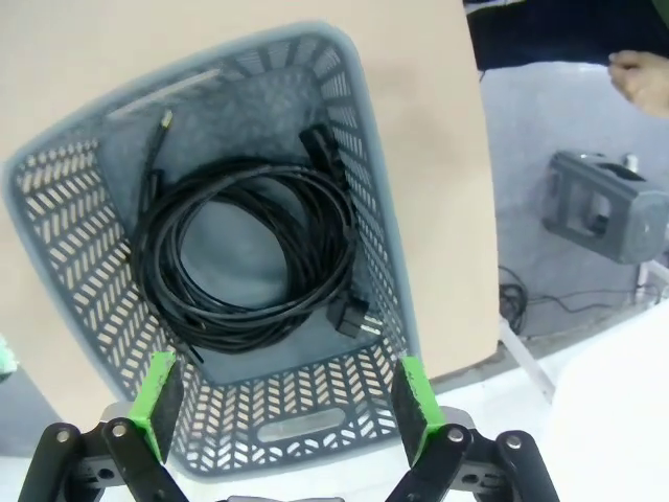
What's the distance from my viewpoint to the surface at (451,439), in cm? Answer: Around 8.9 cm.
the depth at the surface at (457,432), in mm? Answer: Roughly 92 mm from the viewpoint.
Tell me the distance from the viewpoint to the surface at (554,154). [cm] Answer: Maybe 121.1 cm.
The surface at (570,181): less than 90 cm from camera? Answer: no
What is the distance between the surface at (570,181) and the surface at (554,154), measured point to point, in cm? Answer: 11.8 cm or so.
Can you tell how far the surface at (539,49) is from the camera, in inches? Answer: About 22.9 in from the camera.
